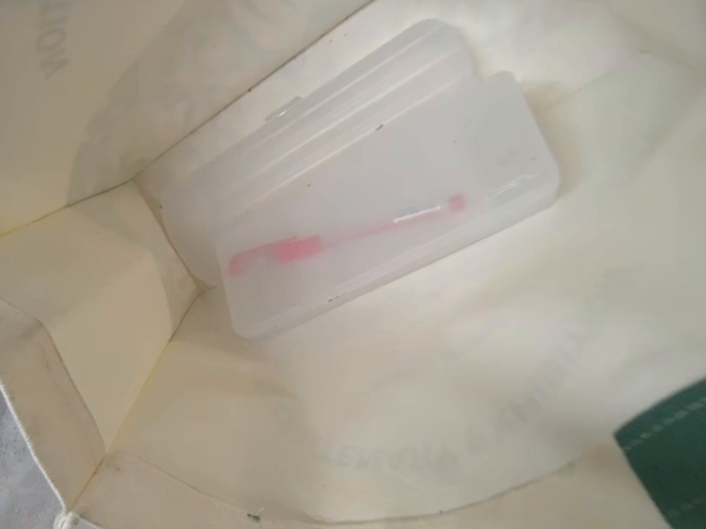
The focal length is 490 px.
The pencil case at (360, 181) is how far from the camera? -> 291mm
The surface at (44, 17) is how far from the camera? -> 174mm
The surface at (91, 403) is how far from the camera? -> 192mm
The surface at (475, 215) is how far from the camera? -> 258mm
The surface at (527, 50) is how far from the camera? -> 269mm
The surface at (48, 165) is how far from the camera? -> 225mm
